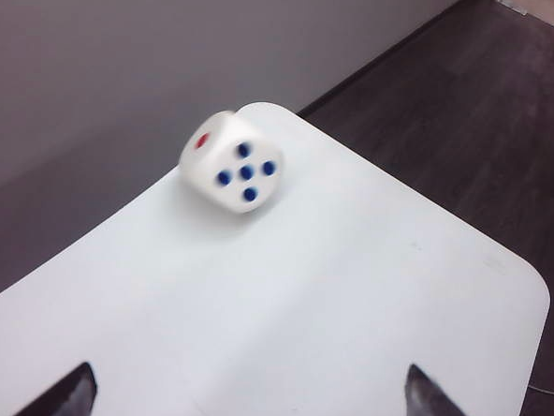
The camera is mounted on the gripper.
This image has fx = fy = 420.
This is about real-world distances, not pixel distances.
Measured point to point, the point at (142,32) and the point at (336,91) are 1074 mm apart.
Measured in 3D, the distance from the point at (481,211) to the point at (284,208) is 1242 mm.
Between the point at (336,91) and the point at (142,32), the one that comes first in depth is the point at (142,32).
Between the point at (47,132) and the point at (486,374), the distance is 748 mm.
